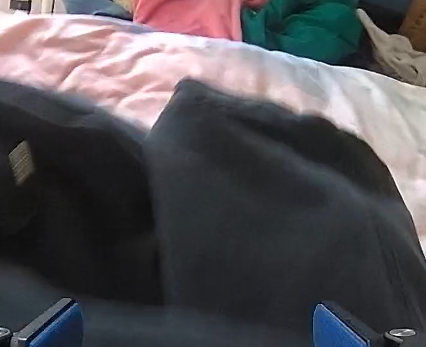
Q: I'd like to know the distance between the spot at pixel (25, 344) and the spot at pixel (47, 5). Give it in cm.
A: 124.5 cm.
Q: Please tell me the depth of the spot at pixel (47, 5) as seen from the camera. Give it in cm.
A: 118.1 cm.
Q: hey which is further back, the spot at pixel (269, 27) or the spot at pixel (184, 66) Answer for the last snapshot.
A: The spot at pixel (269, 27).
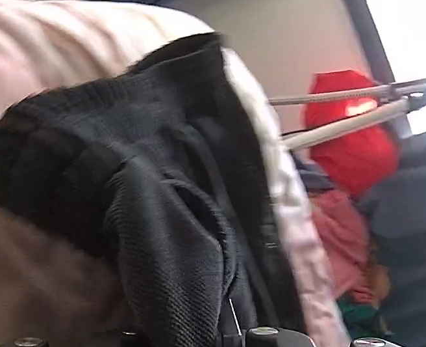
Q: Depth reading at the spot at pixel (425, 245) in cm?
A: 185.4 cm.
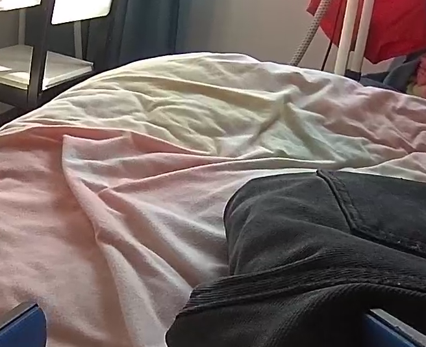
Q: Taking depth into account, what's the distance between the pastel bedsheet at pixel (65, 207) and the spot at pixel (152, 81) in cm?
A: 31.3 cm.
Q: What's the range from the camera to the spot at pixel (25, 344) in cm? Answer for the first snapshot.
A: 10.0 cm.
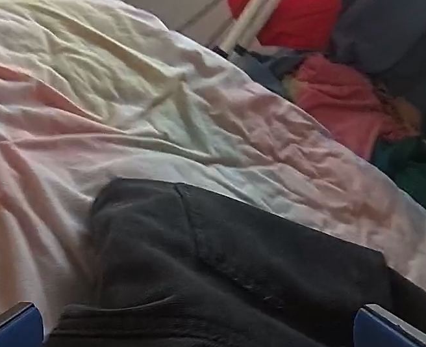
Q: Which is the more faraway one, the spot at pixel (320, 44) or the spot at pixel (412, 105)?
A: The spot at pixel (412, 105).
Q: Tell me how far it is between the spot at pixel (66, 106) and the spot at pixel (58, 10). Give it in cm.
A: 21.1 cm.
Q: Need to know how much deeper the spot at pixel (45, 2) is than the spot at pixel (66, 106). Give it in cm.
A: 14.7 cm.
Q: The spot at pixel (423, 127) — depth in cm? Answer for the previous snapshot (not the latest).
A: 64.6 cm.
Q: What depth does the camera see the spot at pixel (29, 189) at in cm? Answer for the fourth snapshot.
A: 32.7 cm.
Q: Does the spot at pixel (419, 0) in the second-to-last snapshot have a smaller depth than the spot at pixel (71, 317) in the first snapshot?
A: No.
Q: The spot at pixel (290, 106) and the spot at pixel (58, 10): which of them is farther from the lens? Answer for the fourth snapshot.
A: The spot at pixel (290, 106).
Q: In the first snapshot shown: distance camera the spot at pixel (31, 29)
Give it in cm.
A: 47.5 cm.
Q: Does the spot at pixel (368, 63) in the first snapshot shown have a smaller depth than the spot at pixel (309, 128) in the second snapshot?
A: Yes.
